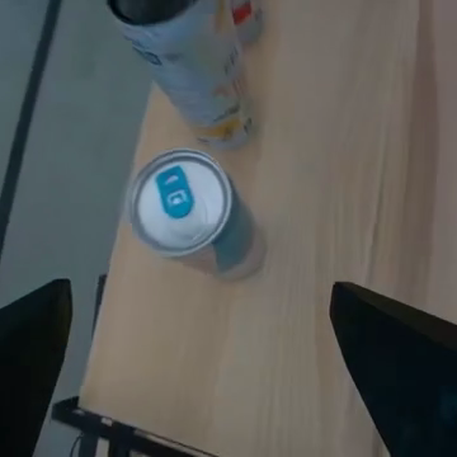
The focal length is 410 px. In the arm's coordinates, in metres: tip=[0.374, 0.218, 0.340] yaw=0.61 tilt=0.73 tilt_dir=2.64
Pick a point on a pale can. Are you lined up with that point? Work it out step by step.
Pale can: at (179, 33)
Going straight down, the gripper lands at: (296, 336)
Gap right in the picture ≈ -0.027 m
Gap up in the picture ≈ 0.137 m
Picture right, in the arm's axes = (cos(yaw), sin(yaw)) = (cos(0.61), sin(0.61)) = (0.820, 0.573)
Picture up, in the arm's axes = (-sin(yaw), cos(yaw)) = (-0.573, 0.820)
Move = gap right × picture right + gap up × picture up = -0.027 × (0.820, 0.573) + 0.137 × (-0.573, 0.820) = (-0.101, 0.097) m
Target = tip + move = (0.374, 0.218) + (-0.101, 0.097) = (0.273, 0.315) m
Length of the move = √((-0.101)² + 0.097²) = 0.140 m
Lined up (within 0.02 m)? 0.140 ≥ 0.02, so no
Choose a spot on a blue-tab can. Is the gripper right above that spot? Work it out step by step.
Blue-tab can: at (191, 217)
Going straight down, the gripper lands at: (296, 336)
Gap right in the picture ≈ -0.029 m
Gap up in the picture ≈ 0.049 m
Picture right, in the arm's axes = (cos(yaw), sin(yaw)) = (cos(0.61), sin(0.61)) = (0.820, 0.573)
Picture up, in the arm's axes = (-sin(yaw), cos(yaw)) = (-0.573, 0.820)
Move = gap right × picture right + gap up × picture up = -0.029 × (0.820, 0.573) + 0.049 × (-0.573, 0.820) = (-0.052, 0.024) m
Target = tip + move = (0.374, 0.218) + (-0.052, 0.024) = (0.322, 0.242) m
Length of the move = √((-0.052)² + 0.024²) = 0.057 m
Lined up (within 0.02 m)? 0.057 ≥ 0.02, so no
